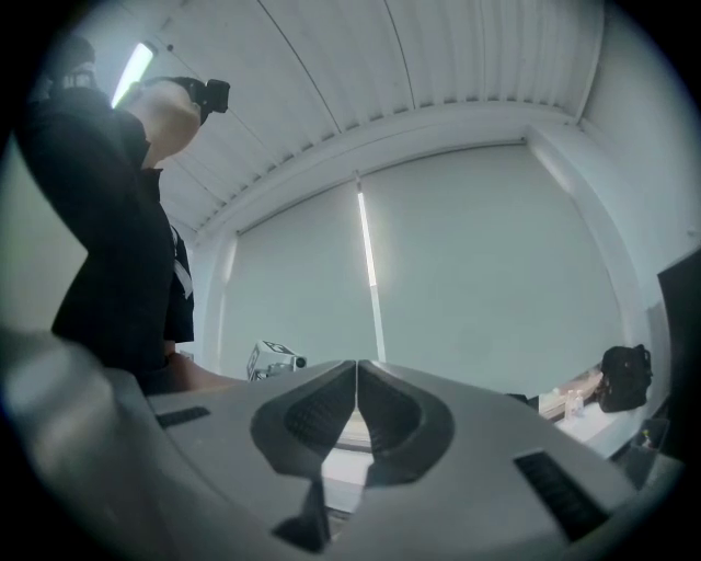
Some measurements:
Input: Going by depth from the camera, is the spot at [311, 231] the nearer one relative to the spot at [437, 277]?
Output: no
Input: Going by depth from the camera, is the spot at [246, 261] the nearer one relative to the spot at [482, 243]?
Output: no
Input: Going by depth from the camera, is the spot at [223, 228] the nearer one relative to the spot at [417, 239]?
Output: no
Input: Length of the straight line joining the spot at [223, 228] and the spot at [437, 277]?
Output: 98.3 in
